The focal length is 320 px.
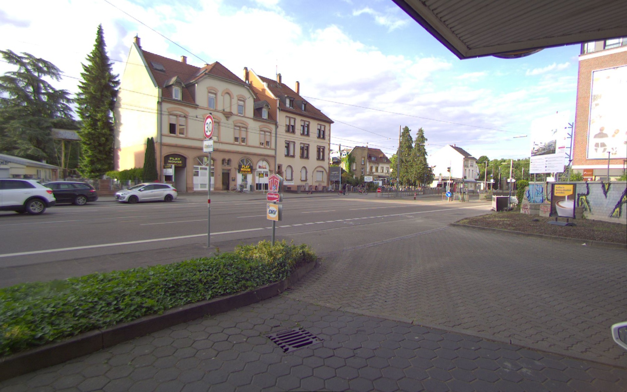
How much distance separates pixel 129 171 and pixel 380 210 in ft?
87.8

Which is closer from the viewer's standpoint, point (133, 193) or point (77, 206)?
point (77, 206)

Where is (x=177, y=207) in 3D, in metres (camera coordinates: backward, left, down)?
(-18.04, 7.78, 0.52)

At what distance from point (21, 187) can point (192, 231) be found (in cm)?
929

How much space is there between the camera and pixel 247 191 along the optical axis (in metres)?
38.0

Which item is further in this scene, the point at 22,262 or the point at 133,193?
the point at 133,193

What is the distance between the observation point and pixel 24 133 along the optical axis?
190 ft

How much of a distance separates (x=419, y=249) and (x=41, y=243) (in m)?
9.83

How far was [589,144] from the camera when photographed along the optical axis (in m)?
32.1

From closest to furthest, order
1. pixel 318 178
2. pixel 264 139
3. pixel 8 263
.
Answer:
pixel 8 263 → pixel 264 139 → pixel 318 178

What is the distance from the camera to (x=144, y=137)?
3408cm

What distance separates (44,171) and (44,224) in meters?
41.8

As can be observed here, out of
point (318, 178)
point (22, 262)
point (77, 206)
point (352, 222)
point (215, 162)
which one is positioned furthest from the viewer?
point (318, 178)

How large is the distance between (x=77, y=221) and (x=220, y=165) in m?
26.8

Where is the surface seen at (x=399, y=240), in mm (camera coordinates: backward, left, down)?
(-9735, -2519, 1233)

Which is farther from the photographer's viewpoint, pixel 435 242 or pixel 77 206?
pixel 77 206

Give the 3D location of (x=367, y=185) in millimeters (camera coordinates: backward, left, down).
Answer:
(-61349, -9933, -2320)

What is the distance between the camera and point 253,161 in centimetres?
4193

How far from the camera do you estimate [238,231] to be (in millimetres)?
11248

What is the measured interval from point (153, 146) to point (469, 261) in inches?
1293

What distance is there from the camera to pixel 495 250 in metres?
8.05

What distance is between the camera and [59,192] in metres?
15.2

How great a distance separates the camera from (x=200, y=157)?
36.6 meters
